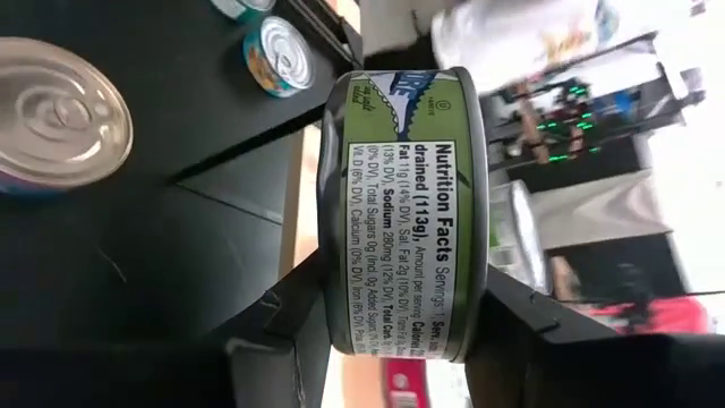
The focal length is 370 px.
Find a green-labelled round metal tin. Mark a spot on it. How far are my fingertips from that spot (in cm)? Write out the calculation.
Where the fingertips would meet: pixel (395, 263), depth ≈ 10.9 cm
Green-labelled round metal tin: pixel (406, 210), depth ≈ 7.3 cm
Ahead = object depth - fingertip depth = 7.3 - 10.9 = -3.6 cm
Right of the fingertips ≈ -0.1 cm
Down from the fingertips ≈ -1.7 cm
Total distance = √(ahead² + right² + down²) = √((-3.6)² + (-0.1)² + (-1.7)²) = 4.0 cm
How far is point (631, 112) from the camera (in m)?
3.51
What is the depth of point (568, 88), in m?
3.59
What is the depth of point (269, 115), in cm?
42.7
